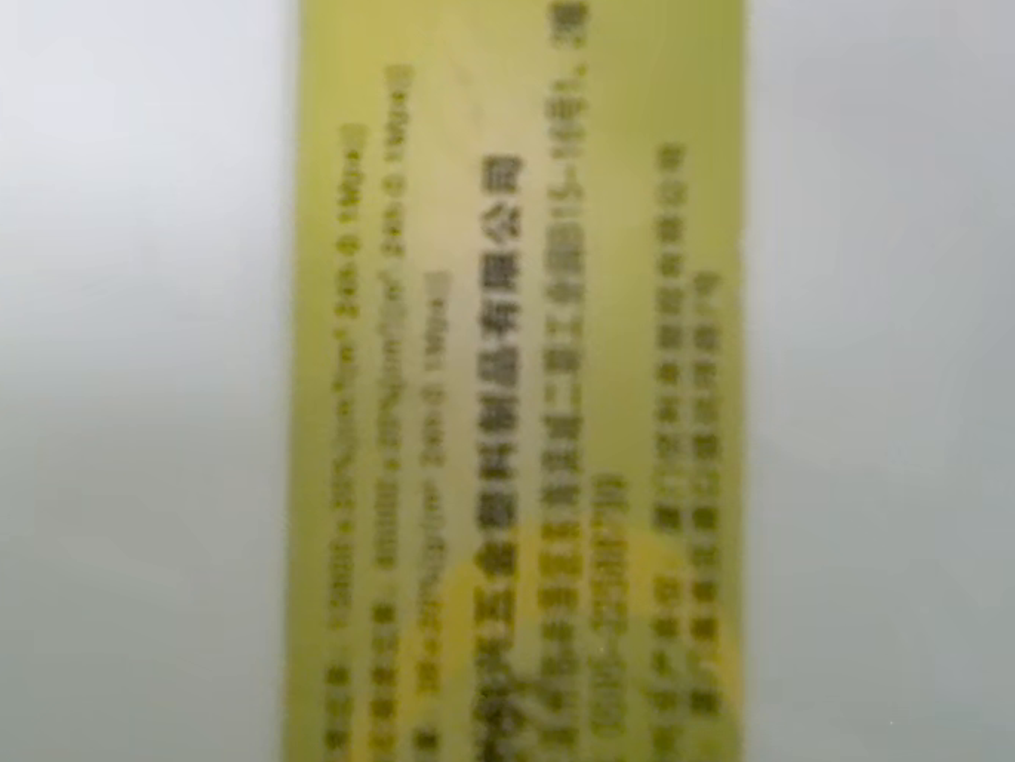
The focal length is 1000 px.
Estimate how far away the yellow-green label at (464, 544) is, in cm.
6.5
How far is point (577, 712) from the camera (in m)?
0.07
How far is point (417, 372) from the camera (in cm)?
6.6
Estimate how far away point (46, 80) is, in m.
0.07
